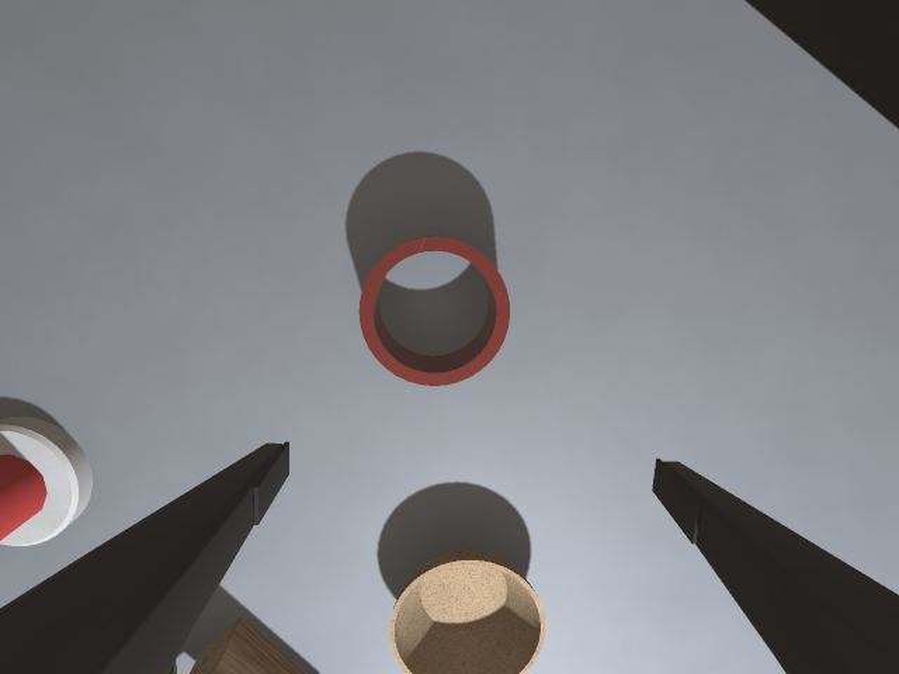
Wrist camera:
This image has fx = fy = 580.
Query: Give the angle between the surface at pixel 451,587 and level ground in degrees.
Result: 0
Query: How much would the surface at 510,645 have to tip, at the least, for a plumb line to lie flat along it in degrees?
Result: 23
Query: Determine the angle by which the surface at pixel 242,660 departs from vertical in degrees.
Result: 0
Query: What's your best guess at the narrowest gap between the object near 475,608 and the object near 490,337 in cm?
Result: 12.4
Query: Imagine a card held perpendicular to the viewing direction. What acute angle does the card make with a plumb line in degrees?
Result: 79
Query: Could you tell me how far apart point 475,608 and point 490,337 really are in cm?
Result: 22.7
